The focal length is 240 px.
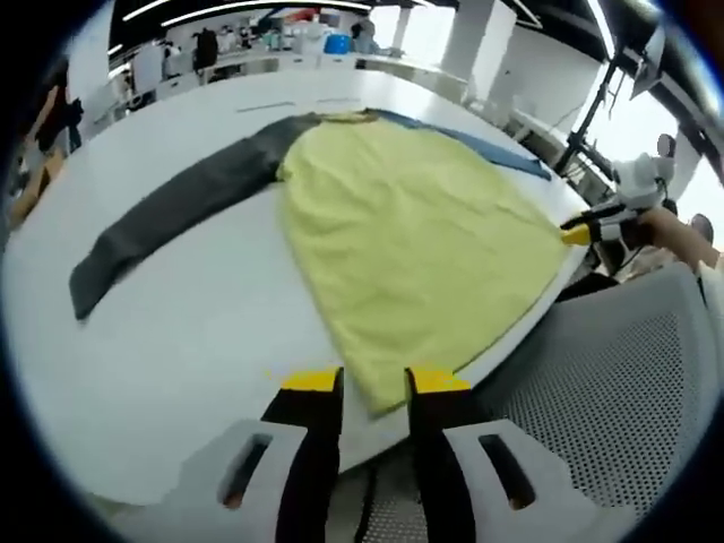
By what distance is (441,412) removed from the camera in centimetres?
7.2

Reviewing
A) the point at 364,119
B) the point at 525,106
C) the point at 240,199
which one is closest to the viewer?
the point at 240,199

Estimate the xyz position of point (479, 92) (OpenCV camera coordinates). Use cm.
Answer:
(173.7, -285.4, 284.2)

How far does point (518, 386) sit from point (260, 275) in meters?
0.22

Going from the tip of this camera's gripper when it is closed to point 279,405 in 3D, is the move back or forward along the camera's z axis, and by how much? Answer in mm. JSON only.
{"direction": "back", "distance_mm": 50}

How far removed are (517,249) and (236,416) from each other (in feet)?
1.01

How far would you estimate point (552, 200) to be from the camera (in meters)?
0.37

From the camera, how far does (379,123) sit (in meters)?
0.38

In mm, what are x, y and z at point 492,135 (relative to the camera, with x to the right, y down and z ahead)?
(333, -367, 530)

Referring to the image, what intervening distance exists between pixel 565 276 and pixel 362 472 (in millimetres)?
306

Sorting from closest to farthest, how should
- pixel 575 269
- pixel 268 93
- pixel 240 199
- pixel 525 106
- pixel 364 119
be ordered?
pixel 240 199, pixel 575 269, pixel 364 119, pixel 268 93, pixel 525 106

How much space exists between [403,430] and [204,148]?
424mm

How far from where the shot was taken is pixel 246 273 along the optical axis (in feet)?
0.57

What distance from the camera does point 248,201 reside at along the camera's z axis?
0.712 feet

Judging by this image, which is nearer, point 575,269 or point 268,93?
point 575,269

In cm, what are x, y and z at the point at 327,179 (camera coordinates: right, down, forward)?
(-5.0, -9.9, 25.3)

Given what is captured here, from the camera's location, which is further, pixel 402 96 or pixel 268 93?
pixel 402 96

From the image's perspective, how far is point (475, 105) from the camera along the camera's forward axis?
2.73m

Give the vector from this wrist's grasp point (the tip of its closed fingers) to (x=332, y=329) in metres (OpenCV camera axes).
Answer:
(-0.025, -0.008, 0.034)

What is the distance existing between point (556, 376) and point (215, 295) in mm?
273

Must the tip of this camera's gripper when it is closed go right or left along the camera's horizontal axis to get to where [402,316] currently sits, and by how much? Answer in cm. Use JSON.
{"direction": "right", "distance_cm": 2.4}

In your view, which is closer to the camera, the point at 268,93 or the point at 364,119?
the point at 364,119

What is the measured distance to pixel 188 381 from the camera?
0.11 metres

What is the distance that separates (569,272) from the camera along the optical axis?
0.798ft

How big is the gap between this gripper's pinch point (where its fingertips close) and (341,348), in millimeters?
33

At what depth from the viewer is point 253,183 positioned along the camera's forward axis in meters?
0.23

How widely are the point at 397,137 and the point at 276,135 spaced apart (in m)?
0.19
